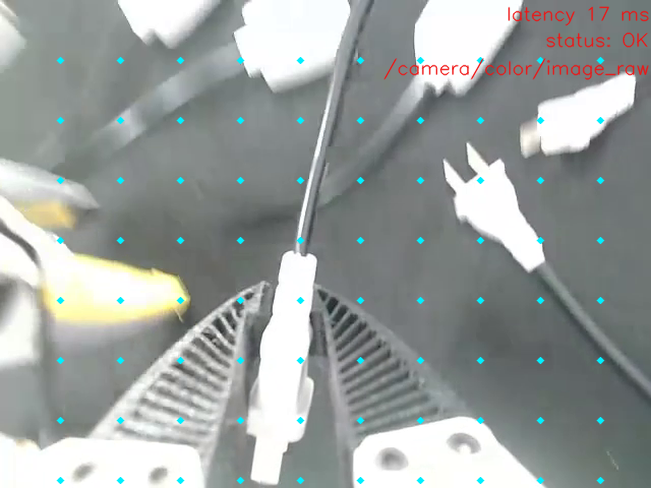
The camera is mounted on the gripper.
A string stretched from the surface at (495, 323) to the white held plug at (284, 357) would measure 0.110 metres.
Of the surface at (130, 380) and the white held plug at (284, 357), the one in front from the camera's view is the white held plug at (284, 357).
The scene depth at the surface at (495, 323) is 0.189 metres.
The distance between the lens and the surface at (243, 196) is 0.223 metres.
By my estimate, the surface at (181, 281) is 0.218 metres from the camera.
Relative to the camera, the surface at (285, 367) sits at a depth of 0.112 metres.
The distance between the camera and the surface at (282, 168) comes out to 0.222 metres.
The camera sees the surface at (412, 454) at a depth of 0.075 metres.
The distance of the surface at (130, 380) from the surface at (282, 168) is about 0.121 metres.
